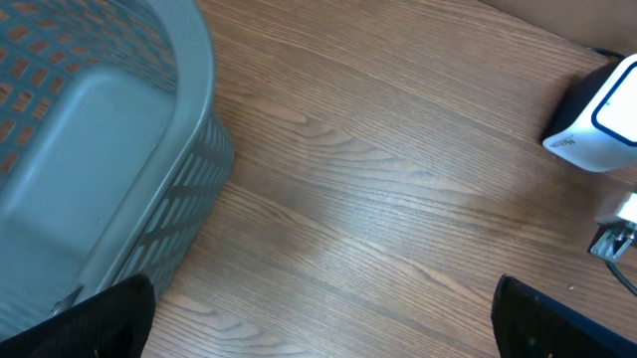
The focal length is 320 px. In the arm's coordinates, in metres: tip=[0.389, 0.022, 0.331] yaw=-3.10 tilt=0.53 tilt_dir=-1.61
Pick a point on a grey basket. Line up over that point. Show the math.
Grey basket: pixel (115, 148)
Going straight down, the gripper lands at: (307, 224)
Gap right in the picture ≈ -0.260 m
Gap up in the picture ≈ 0.099 m
Picture right, in the arm's axes = (cos(yaw), sin(yaw)) = (cos(-3.10), sin(-3.10)) = (-0.999, -0.042)
Picture up, in the arm's axes = (-sin(yaw), cos(yaw)) = (0.042, -0.999)
Move = gap right × picture right + gap up × picture up = -0.260 × (-0.999, -0.042) + 0.099 × (0.042, -0.999) = (0.264, -0.088) m
Target = tip + move = (0.389, 0.022) + (0.264, -0.088) = (0.653, -0.066) m
Distance to move = √(0.264² + (-0.088)²) = 0.278 m
Already lined up (within 0.02 m)? 0.278 ≥ 0.02, so no
